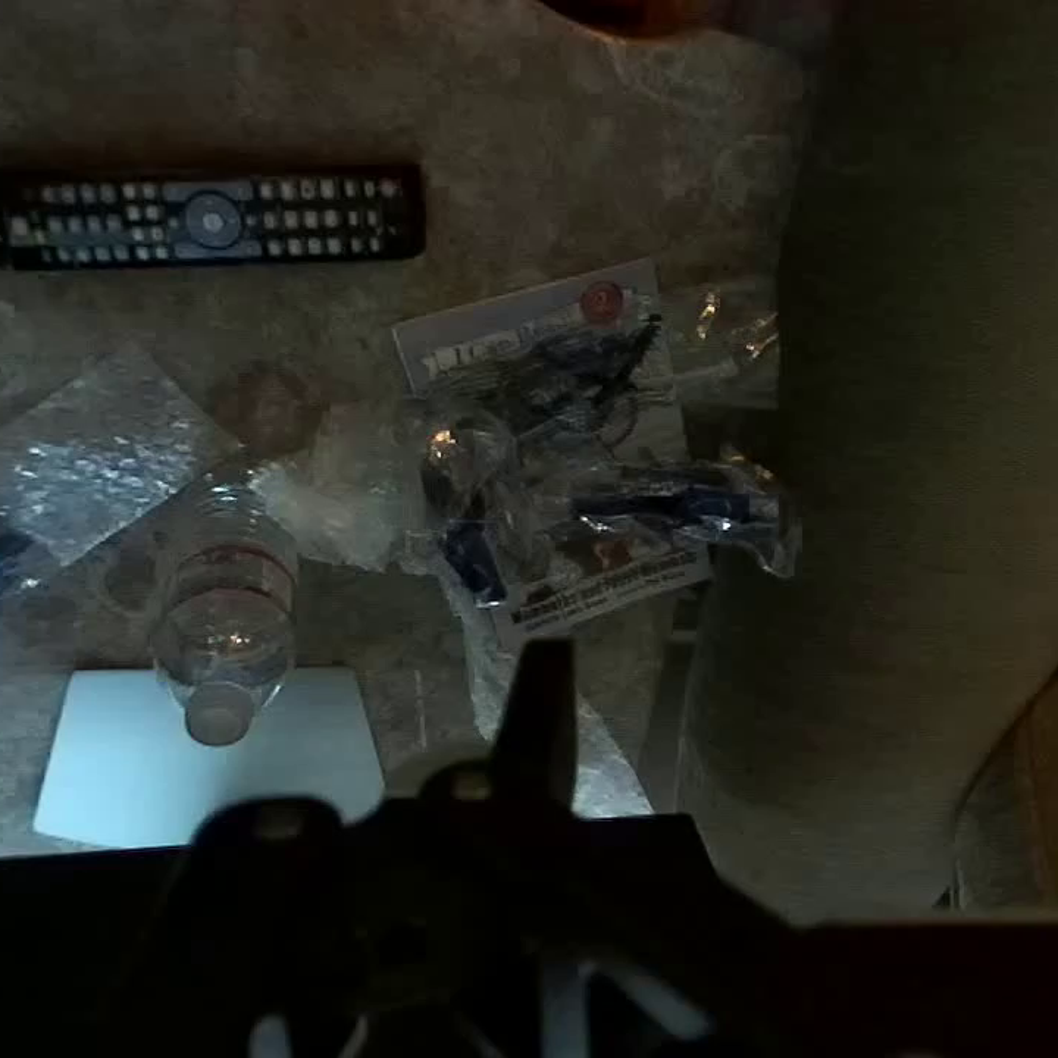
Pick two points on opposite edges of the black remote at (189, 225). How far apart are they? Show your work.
Real span ≈ 4.4 cm
Endpoints: (189, 174), (190, 265)
Span in the image = sqrt((190 - 189)^2 + (265 - 174)^2) = 91 px
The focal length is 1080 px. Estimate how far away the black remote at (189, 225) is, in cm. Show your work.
Depth = focal length * real span / span in the image = 1080 * 4.4 / 91 = 52.2 cm
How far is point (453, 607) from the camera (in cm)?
69.7
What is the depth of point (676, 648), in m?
0.794
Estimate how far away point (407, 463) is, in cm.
55.8
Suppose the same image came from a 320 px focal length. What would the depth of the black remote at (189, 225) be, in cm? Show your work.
Depth = focal length * real span / span in the image = 320 * 4.4 / 91 = 15.5 cm
